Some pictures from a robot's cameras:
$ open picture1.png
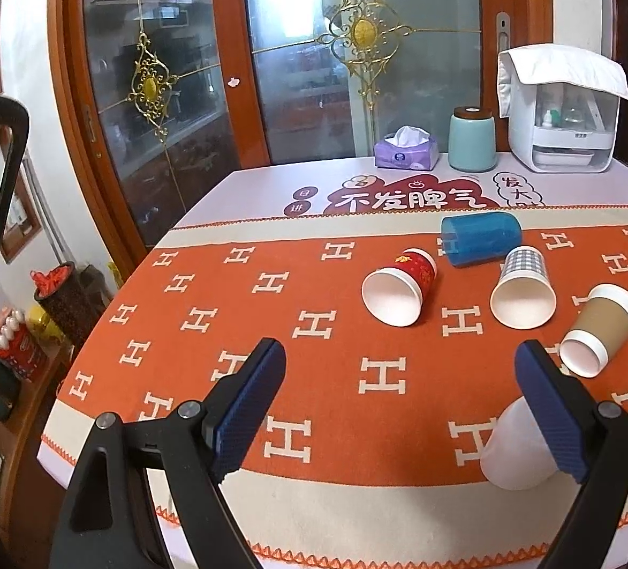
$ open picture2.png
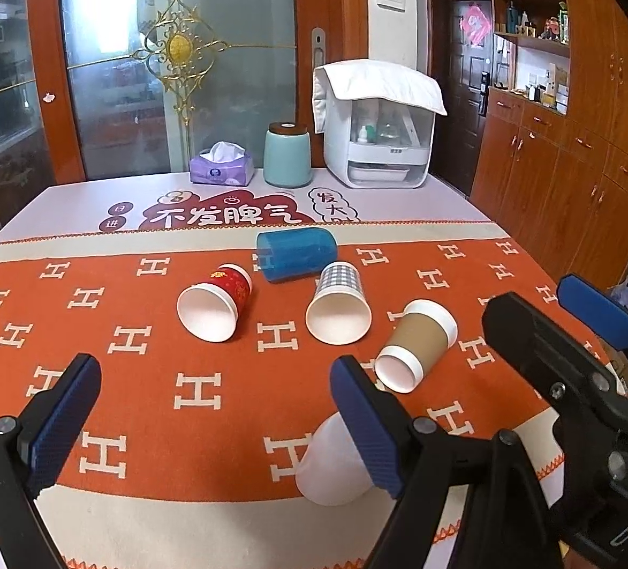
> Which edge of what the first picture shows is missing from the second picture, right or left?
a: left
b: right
a: left
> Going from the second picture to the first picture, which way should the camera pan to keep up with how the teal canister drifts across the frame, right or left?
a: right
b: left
a: right
